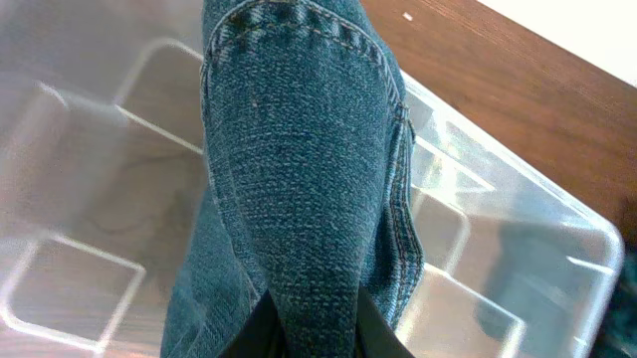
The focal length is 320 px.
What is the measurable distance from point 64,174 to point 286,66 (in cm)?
24.2

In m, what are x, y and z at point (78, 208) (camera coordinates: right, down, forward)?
(-0.184, 0.022, 0.244)

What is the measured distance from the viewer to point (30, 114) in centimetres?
23.2

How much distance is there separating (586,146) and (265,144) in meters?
0.514

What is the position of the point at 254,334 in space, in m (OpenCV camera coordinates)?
(-0.012, 0.030, 0.062)

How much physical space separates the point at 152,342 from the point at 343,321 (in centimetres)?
26.3

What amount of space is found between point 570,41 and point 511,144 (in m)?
0.154

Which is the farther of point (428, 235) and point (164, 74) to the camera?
point (428, 235)

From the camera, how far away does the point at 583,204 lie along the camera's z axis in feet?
1.415

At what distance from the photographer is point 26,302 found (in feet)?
0.777

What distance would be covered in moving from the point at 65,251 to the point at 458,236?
371 mm

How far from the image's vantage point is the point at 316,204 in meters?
0.076

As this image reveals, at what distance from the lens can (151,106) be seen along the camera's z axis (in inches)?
10.13

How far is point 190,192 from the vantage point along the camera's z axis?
0.883 feet

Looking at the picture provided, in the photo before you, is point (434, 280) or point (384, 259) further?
point (434, 280)

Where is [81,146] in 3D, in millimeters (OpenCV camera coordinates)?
(-180, -25, 243)

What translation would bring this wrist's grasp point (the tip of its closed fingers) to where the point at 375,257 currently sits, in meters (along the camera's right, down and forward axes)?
(0.019, -0.009, 0.010)

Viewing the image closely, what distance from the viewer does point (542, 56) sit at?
1.304ft

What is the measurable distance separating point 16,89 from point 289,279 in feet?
0.906

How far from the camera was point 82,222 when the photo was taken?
9.67 inches

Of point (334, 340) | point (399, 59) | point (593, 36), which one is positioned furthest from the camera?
point (593, 36)

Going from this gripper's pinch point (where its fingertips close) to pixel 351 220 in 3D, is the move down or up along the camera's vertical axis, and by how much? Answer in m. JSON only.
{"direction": "up", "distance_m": 0.024}

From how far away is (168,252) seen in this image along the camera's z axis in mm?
266

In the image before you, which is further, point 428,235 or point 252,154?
point 428,235

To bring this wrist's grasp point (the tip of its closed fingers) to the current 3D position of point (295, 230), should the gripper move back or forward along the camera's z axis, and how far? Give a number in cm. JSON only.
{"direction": "back", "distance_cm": 2.1}

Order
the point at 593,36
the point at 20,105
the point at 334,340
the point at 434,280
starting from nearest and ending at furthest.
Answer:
the point at 334,340 < the point at 20,105 < the point at 434,280 < the point at 593,36

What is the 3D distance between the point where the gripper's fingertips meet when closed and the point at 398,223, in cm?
3.7
